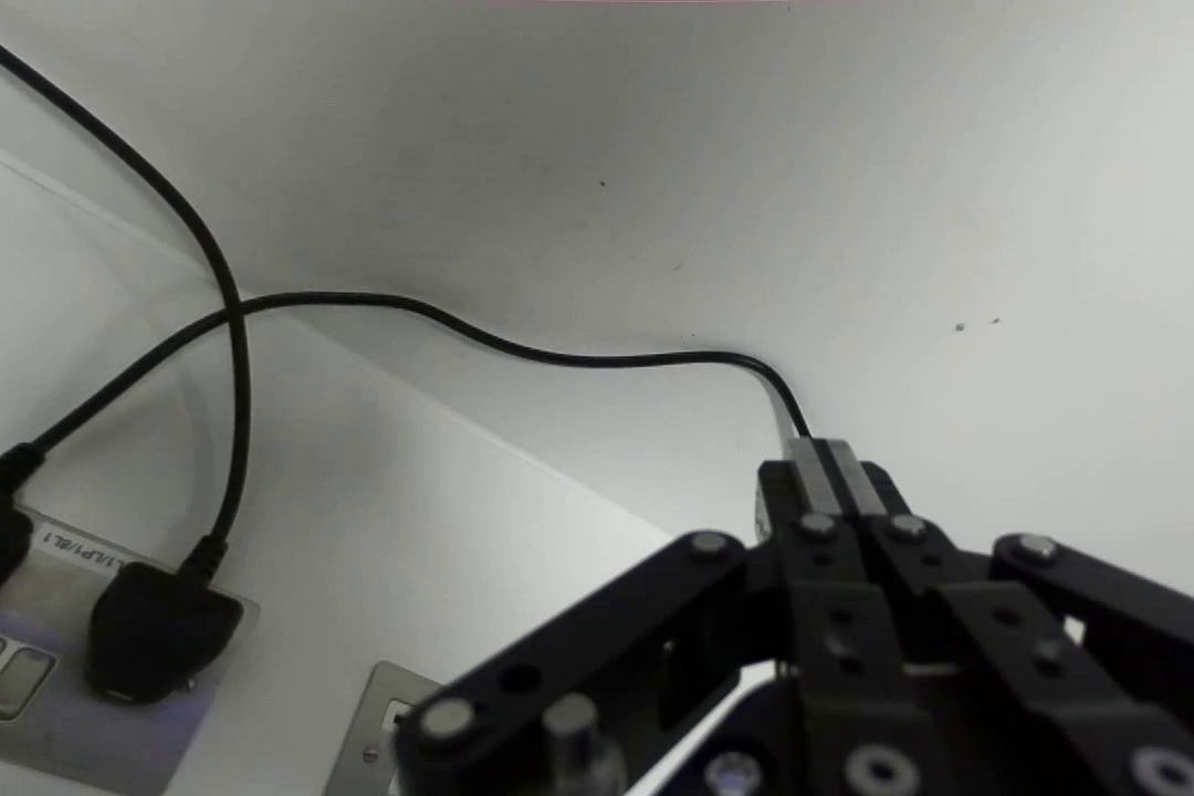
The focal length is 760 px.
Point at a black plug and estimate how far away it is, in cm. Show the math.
Location: (163, 620)
Endpoints: (138, 562), (180, 687)
Apparent span = √((180 - 138)² + (687 - 562)²) = 132 px
Physical span ≈ 5.3 cm
Depth = focal length × physical span / apparent span = 760 × 5.3 / 132 = 30.5 cm
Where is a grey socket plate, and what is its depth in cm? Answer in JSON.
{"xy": [388, 692], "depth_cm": 36.7}
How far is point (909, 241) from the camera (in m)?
0.381
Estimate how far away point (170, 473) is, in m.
0.357
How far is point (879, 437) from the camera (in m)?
0.471
